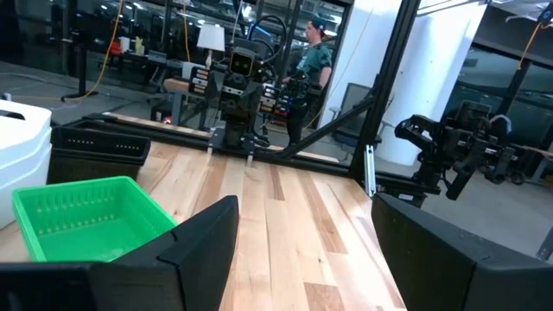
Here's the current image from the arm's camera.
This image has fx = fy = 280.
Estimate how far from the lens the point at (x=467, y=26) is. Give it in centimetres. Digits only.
344.8
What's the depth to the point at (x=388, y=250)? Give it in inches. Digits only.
3.6
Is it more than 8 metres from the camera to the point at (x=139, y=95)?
no
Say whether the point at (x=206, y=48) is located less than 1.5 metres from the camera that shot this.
no
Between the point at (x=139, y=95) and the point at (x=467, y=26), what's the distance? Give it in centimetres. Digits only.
454.8
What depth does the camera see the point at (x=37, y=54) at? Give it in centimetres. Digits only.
395.1
